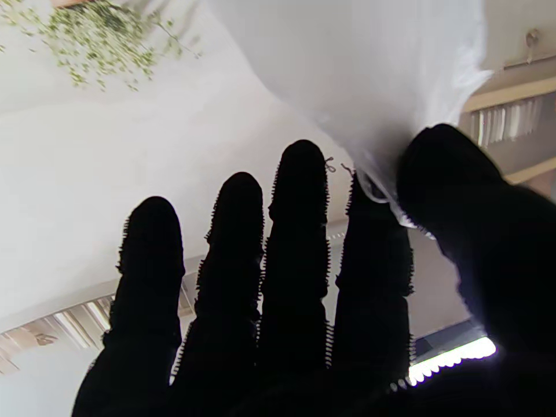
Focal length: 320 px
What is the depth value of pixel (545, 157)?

28.4 in.

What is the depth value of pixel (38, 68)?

18.3 in.

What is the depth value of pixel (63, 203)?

22.5 in.

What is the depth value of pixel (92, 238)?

24.3 in.

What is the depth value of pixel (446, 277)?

31.3 in.

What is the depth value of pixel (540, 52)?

23.6 in.

